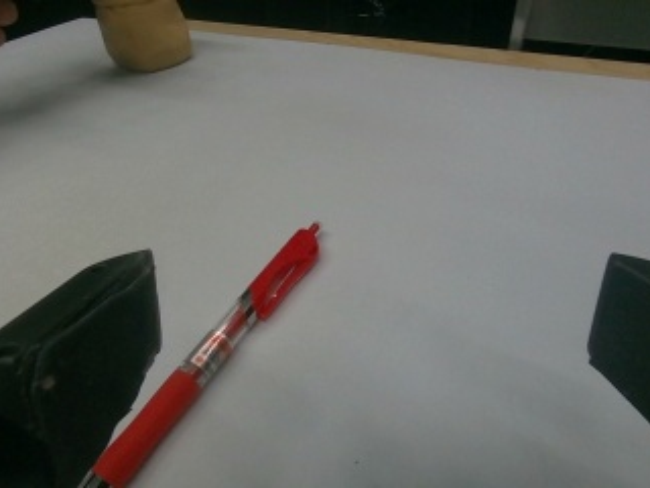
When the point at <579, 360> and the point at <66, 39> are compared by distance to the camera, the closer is the point at <579, 360>.
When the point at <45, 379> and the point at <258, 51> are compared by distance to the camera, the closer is the point at <45, 379>.
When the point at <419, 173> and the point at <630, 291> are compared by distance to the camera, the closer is the point at <630, 291>.
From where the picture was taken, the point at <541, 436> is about 14.1cm away.
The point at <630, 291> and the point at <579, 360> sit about 9.7cm from each other.
